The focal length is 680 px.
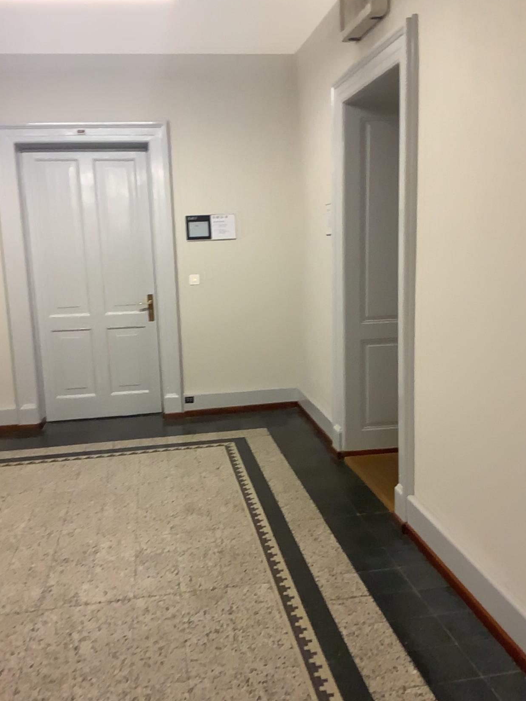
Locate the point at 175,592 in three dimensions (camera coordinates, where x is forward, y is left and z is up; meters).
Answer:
(2.95, 0.38, -1.05)

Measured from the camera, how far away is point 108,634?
2.66 meters

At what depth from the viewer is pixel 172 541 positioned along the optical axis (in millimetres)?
3435

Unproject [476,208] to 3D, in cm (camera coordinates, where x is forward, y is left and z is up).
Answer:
(267, -84, 56)

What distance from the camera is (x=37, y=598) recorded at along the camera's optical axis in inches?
115

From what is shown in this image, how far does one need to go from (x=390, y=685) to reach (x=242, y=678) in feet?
1.65

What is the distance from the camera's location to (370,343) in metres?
4.61

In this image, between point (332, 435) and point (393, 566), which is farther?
point (332, 435)

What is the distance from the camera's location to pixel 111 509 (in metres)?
3.85

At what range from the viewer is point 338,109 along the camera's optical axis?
425cm

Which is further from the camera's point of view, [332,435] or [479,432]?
[332,435]

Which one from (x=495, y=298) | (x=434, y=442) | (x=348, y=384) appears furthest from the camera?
(x=348, y=384)

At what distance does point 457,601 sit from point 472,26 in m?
2.29

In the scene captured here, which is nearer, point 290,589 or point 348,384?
point 290,589

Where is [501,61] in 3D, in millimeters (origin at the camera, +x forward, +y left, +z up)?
(2431, -859, 1039)

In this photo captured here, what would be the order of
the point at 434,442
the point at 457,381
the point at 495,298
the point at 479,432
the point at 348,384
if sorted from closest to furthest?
the point at 495,298, the point at 479,432, the point at 457,381, the point at 434,442, the point at 348,384

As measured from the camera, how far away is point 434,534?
3235 mm

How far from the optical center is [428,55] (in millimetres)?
3024

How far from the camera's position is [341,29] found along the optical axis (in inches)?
167

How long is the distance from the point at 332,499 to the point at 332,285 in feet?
4.89

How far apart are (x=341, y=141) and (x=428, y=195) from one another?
1389 millimetres

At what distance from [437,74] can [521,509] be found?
184 centimetres

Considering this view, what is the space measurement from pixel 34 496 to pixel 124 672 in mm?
1880
